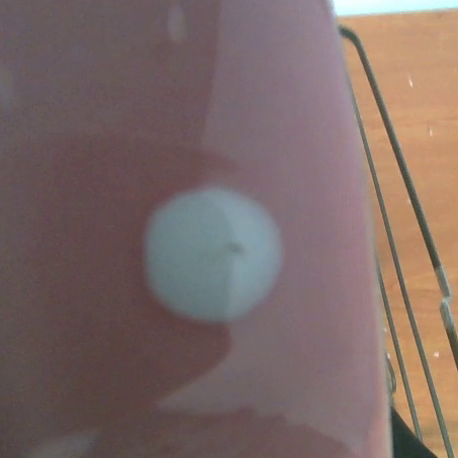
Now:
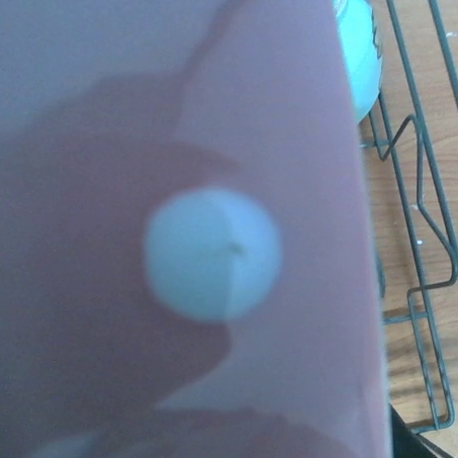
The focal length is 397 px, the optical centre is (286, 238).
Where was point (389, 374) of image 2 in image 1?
hidden
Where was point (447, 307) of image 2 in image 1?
[408, 407]
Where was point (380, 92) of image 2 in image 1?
hidden
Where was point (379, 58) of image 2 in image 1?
hidden
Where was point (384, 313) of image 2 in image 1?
hidden
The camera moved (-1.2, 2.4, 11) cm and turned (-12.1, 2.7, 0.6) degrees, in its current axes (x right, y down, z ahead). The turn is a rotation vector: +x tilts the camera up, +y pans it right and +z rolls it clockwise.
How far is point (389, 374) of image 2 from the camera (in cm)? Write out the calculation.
Same point in image 1: hidden, so can't triangulate
Depth: about 22.9 cm
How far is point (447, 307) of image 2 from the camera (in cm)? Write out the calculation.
Same point in image 1: (408, 407)
Lens distortion: small
With the camera's turn undone = (408, 407) rotated by (12.1, -2.7, -0.6) degrees = (382, 312)
Disparity in x = 382 - 447 = -65 px
Pixels from centre = 382 - 286 = 96 px
Depth = (focal length * move right - pixels from centre * move ahead) / disparity = (397 * (-1.2) - 96 * 11) / (-65) = (-476.4 - 1056) / (-65) = -1532.4 / (-65) = 23.6 cm
